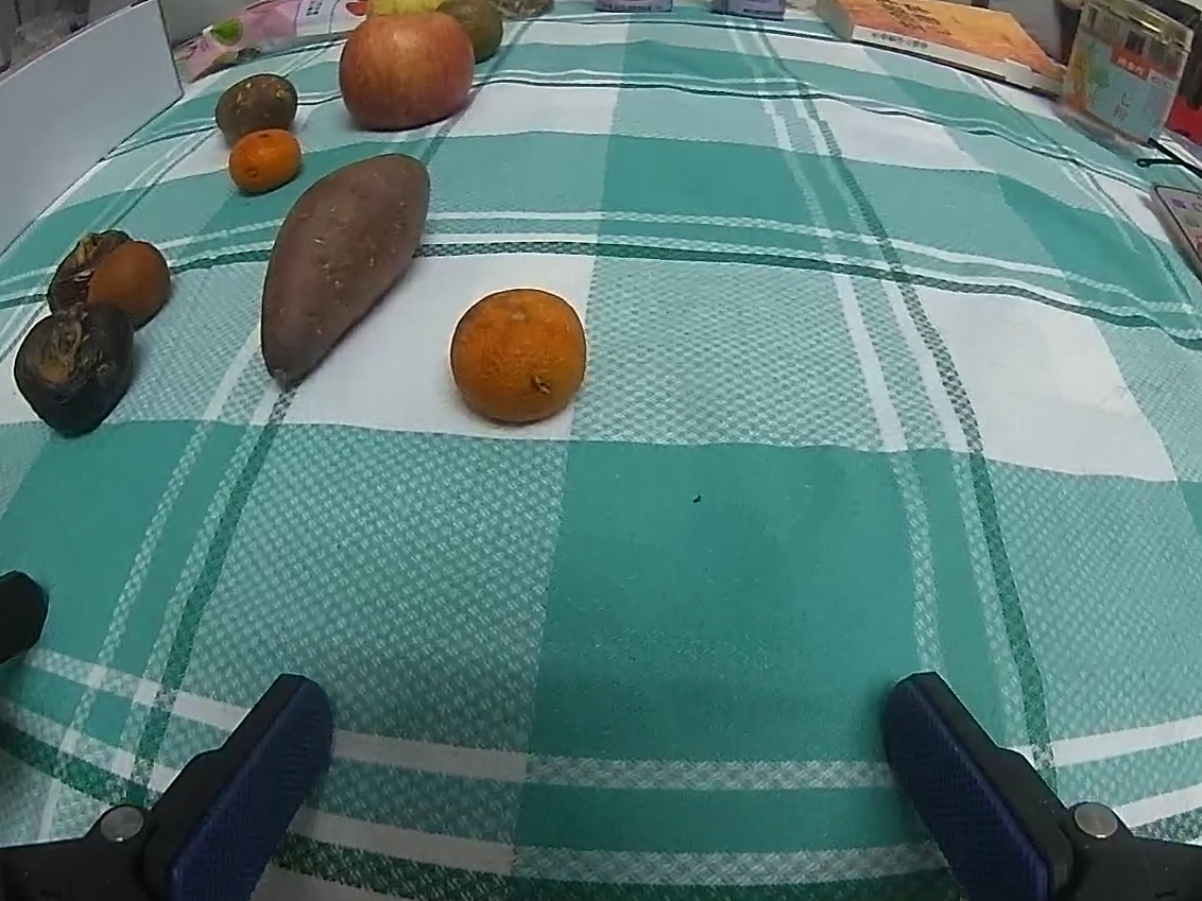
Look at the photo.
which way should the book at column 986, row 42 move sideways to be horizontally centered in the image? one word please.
left

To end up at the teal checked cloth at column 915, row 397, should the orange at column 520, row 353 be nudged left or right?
right

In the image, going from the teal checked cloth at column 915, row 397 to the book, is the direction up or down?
up

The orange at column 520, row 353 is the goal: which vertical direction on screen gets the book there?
down

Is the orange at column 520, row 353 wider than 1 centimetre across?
Yep.

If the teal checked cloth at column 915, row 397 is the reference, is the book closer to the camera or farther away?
farther

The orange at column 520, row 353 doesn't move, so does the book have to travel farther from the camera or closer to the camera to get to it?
closer

